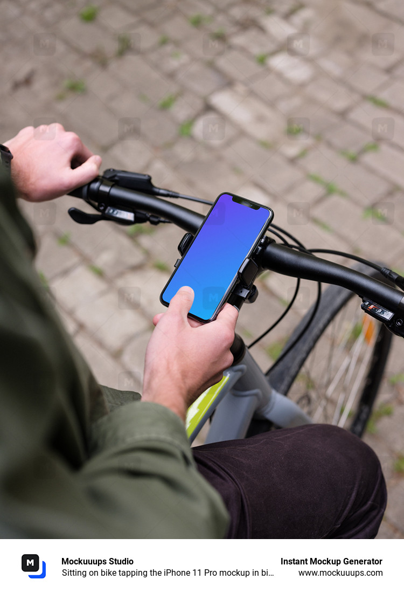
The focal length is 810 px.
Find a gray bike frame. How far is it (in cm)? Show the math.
Position in the image: (248, 404)
Opposite edges: (195, 426), (288, 398)
Size in the image = √((288 − 195)² + (426 − 398)²) = 97 px
Actual size ≈ 12.4 cm
Depth = focal length × actual size / size in the image = 810 × 12.4 / 97 = 103.5 cm
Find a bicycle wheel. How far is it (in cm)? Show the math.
Position in the image: (336, 361)
Opposite edges: (321, 421), (361, 265)
Size in the image = √((361 − 321)² + (421 − 265)²) = 161 px
Actual size ≈ 29.3 cm
Depth = focal length × actual size / size in the image = 810 × 29.3 / 161 = 147.4 cm
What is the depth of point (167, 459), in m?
0.68
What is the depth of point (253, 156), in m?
1.85
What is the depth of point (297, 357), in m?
1.17
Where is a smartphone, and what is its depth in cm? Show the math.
Position in the image: (218, 254)
Opposite edges: (189, 315), (250, 200)
Size in the image = √((250 − 189)² + (315 − 200)²) = 130 px
Actual size ≈ 13.8 cm
Depth = focal length × actual size / size in the image = 810 × 13.8 / 130 = 86.0 cm
